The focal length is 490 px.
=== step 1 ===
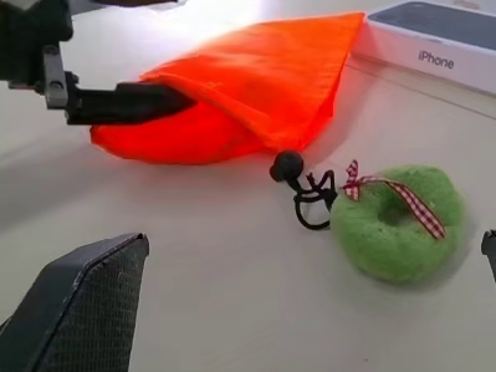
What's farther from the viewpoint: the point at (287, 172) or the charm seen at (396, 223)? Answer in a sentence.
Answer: The point at (287, 172), it's more distant.
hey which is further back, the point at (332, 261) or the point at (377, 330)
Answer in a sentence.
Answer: The more distant is the point at (332, 261).
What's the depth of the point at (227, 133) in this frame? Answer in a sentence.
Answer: Its depth is about 28.0 centimetres.
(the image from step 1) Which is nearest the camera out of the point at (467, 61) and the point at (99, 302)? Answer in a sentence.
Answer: The nearer one is the point at (99, 302).
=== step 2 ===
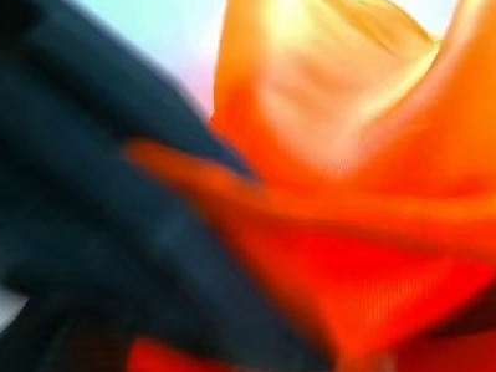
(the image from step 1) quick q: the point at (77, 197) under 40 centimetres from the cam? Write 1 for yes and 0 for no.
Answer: 1
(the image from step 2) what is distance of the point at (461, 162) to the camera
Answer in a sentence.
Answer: It's 7.4 centimetres away.
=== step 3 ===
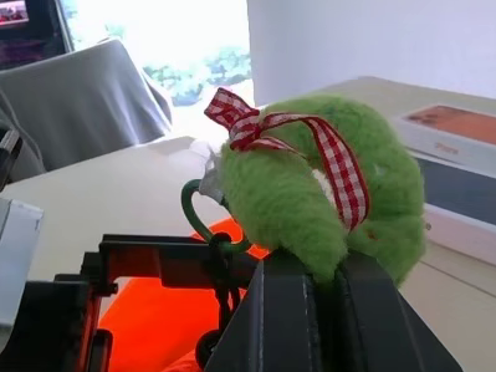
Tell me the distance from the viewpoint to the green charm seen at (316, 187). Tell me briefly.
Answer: Depth: 9.3 centimetres.
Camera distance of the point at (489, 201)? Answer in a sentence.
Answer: The point at (489, 201) sits about 36.6 centimetres away.
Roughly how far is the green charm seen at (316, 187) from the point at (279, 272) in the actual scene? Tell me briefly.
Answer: Somewhere around 2.1 centimetres.
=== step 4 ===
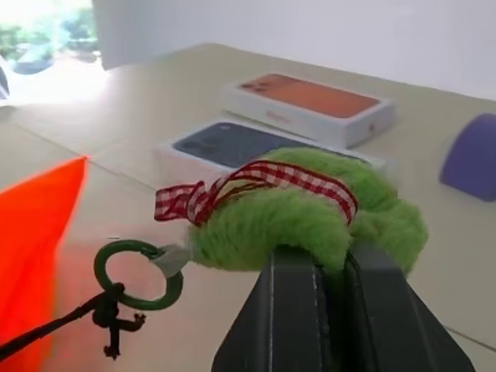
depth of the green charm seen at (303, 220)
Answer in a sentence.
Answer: Its depth is about 8.5 centimetres.
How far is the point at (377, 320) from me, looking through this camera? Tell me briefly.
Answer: About 6.5 centimetres from the camera.
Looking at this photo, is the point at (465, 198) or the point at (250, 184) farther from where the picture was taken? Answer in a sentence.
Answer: It's the point at (465, 198).
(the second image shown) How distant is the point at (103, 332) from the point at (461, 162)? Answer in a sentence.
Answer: The distance is about 5.9 centimetres.
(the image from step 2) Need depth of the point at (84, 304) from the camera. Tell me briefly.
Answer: Roughly 6.4 centimetres from the viewpoint.
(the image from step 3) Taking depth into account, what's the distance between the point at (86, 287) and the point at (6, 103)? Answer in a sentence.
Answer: I'd say 89.9 centimetres.
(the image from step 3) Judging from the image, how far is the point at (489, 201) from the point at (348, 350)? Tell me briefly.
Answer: Somewhere around 34.6 centimetres.
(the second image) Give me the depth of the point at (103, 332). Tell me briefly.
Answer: Depth: 7.2 centimetres.
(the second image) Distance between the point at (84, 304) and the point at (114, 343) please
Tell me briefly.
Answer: Looks like 1.4 centimetres.
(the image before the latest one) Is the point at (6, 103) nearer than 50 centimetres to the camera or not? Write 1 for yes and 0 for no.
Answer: 0
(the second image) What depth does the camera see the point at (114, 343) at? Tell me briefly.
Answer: Approximately 7.5 centimetres.
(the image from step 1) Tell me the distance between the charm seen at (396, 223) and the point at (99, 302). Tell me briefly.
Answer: Looks like 16.5 centimetres.
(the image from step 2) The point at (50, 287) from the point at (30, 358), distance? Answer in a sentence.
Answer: That's roughly 0.9 centimetres.
